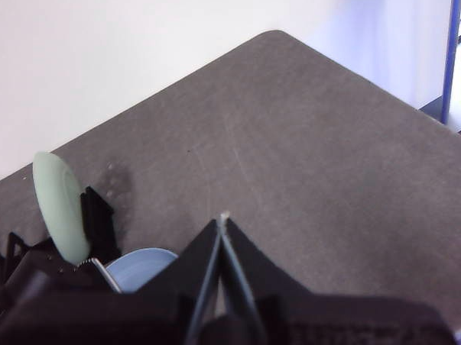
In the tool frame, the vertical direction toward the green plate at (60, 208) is down.
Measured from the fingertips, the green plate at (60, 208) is 16.4 inches away.
